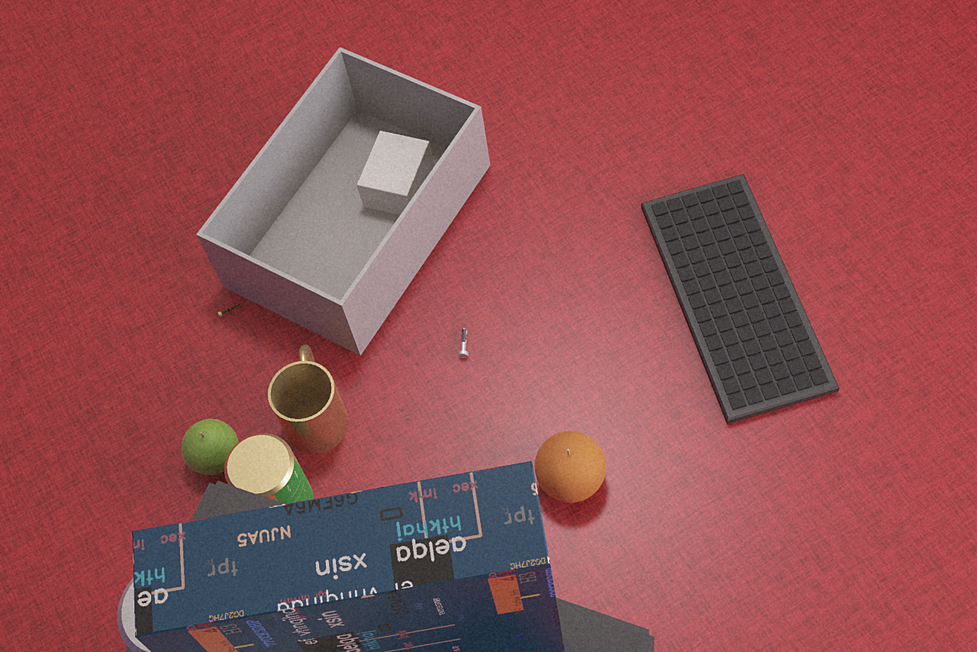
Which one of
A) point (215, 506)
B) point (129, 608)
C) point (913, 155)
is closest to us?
point (129, 608)

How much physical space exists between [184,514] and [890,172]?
3.020ft

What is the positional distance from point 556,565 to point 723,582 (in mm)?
176

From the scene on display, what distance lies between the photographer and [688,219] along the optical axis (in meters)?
1.691

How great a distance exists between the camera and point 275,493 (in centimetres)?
147.7

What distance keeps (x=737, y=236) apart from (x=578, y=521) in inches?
15.58

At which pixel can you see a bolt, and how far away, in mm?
[463,345], 1649 mm

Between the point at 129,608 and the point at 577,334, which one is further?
the point at 577,334

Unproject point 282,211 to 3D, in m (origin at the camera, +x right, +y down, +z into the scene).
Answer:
(-0.255, -0.141, 1.767)

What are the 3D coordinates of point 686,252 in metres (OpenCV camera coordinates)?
(0.232, -0.086, 1.674)

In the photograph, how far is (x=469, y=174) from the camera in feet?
5.661

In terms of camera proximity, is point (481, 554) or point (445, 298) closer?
point (481, 554)

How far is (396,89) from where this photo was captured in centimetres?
173.3

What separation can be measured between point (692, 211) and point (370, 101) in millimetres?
428

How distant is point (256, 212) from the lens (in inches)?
67.43

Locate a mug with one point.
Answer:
(306, 399)

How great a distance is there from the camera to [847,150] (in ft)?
5.698

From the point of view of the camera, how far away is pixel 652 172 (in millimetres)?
1748

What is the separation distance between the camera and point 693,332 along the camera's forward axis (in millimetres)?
1624
